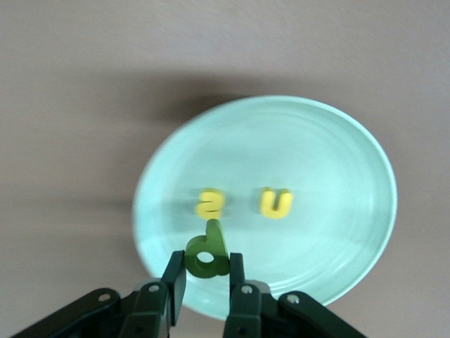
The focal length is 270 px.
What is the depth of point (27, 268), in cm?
24.5
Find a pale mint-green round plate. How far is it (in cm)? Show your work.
Pixel: (297, 144)
Edges: (143, 172), (394, 215)
Span in the image = √((394 - 143)² + (215 - 172)²) = 255 px
Physical span ≈ 19.4 cm
Distance = focal length × physical span / span in the image = 270 × 19.4 / 255 = 20.5 cm
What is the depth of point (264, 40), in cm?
18.5
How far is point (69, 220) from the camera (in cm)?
23.0
